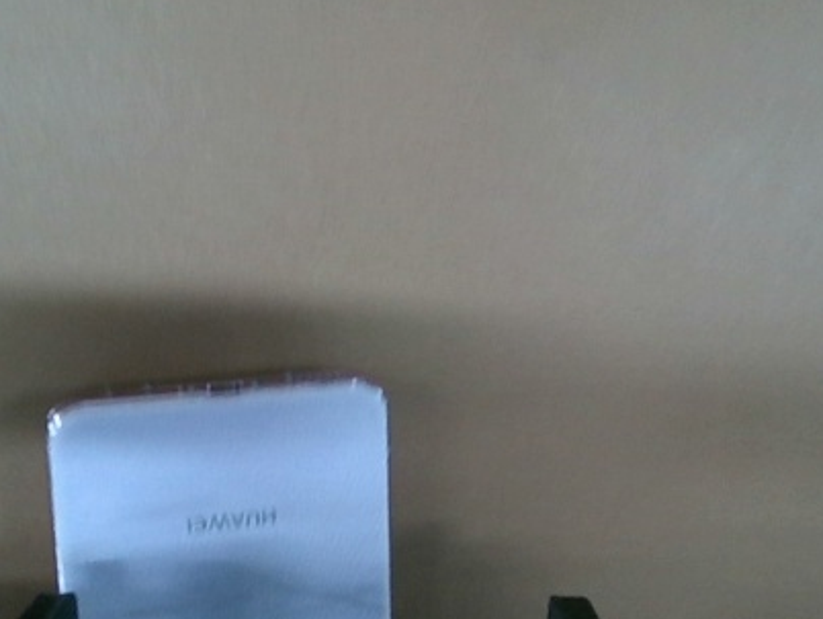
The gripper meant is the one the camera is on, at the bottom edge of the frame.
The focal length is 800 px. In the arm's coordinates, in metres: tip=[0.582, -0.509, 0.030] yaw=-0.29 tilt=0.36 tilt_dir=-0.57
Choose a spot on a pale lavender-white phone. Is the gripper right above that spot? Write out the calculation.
Pale lavender-white phone: pixel (220, 574)
Going straight down, the gripper lands at: (305, 597)
Offset right in the picture ≈ -0.018 m
Offset up in the picture ≈ 0.009 m
Picture right, in the arm's axes = (cos(yaw), sin(yaw)) = (cos(-0.29), sin(-0.29)) = (0.958, -0.286)
Picture up, in the arm's axes = (-sin(yaw), cos(yaw)) = (0.286, 0.958)
Move = offset right * picture right + offset up * picture up = -0.018 * (0.958, -0.286) + 0.009 * (0.286, 0.958) = (-0.015, 0.014) m
Target = tip + move = (0.582, -0.509) + (-0.015, 0.014) = (0.567, -0.495) m
Distance to move = sqrt((-0.015)^2 + 0.014^2) = 0.021 m
Lined up (within 0.02 m)? 0.021 >= 0.02, so no
